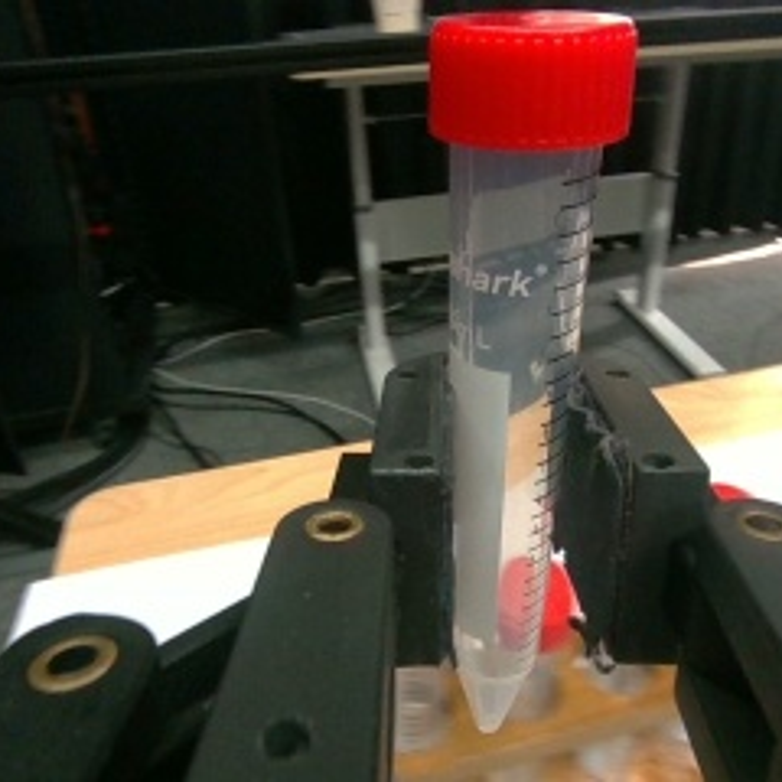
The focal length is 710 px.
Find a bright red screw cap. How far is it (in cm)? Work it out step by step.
Position in the image: (532, 79)
Endpoints: (431, 81), (633, 81)
Span in pixels = 633 - 431 = 202 px
Actual span ~ 1.9 cm
Distance = focal length * actual span / span in pixels = 710 * 1.9 / 202 = 6.7 cm
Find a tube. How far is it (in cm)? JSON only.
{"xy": [519, 376], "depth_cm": 8.0}
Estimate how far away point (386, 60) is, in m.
0.98
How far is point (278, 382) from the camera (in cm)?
172.5
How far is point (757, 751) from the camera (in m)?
0.07
